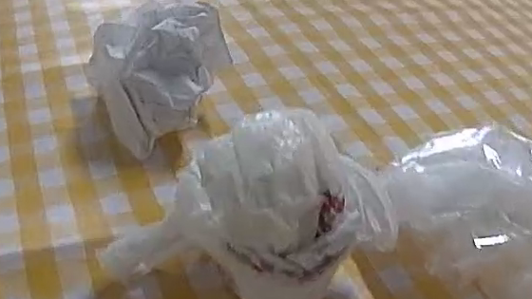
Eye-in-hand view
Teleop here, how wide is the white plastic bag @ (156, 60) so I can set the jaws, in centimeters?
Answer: 5.9 centimeters
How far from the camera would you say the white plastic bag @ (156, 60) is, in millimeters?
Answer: 229 millimeters
